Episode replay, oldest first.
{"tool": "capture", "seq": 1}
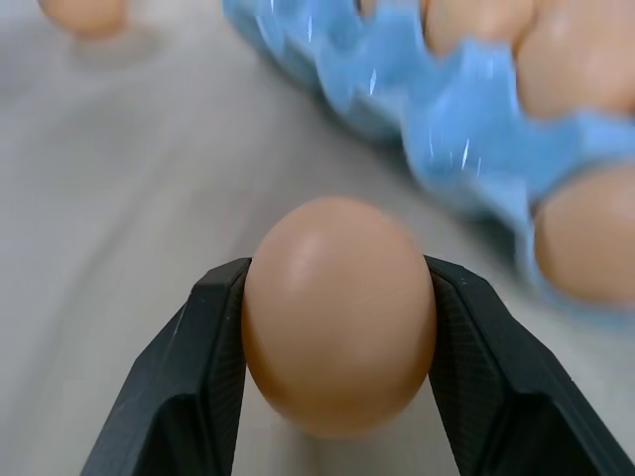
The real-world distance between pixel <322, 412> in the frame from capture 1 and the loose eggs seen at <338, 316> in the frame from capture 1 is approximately 1.8 cm.
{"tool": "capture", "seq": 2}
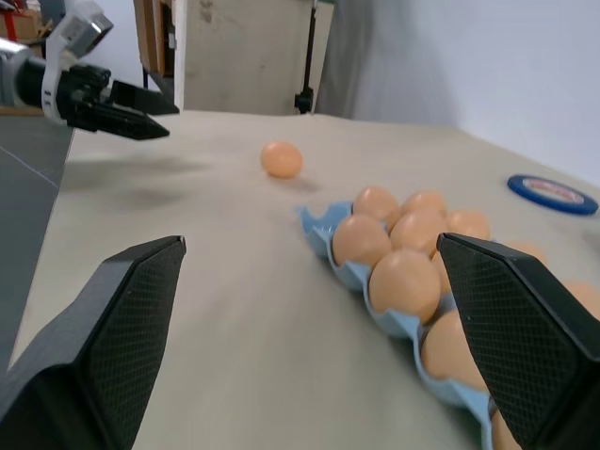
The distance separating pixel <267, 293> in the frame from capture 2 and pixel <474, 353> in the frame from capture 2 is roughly 18.1 cm.
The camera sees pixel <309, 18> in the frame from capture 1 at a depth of 19.5 cm.
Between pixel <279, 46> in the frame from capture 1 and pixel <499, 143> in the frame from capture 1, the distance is 10.7 cm.
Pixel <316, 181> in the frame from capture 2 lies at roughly 45.8 cm from the camera.
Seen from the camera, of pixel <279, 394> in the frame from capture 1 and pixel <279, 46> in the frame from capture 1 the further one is pixel <279, 46> in the frame from capture 1.
